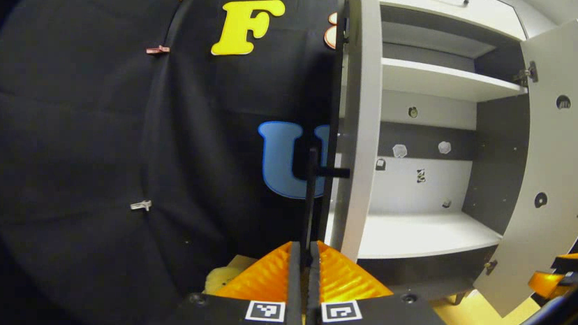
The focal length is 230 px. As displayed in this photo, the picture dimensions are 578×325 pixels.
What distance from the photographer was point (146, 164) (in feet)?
2.52

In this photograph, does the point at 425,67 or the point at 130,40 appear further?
the point at 130,40

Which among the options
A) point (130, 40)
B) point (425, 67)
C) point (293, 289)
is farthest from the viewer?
point (130, 40)

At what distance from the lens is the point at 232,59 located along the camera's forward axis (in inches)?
27.78

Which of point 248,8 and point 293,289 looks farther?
point 248,8

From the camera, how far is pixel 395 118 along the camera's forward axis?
0.62 m

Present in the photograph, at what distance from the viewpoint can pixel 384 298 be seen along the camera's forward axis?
2.65 inches

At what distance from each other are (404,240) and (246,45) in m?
0.85

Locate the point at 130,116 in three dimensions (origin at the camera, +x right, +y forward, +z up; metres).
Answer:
(-0.633, 0.704, 0.183)

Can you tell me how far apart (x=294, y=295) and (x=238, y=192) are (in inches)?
28.21

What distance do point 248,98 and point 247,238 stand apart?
58.1cm

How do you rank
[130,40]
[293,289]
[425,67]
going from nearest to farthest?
1. [293,289]
2. [425,67]
3. [130,40]

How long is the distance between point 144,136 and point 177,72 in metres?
0.32

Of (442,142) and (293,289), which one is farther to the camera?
(442,142)

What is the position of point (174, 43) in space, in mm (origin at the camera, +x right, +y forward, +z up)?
(-492, 721, 541)

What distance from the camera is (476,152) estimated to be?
0.54 metres

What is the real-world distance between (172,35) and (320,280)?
1040 mm

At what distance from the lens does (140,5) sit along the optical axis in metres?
0.54

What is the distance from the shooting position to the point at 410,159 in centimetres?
62.7

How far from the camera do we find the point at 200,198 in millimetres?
804

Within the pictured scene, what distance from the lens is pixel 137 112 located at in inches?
28.71

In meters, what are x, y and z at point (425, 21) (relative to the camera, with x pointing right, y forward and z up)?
(0.326, 0.357, 0.376)

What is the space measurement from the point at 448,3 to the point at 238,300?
50.4 centimetres
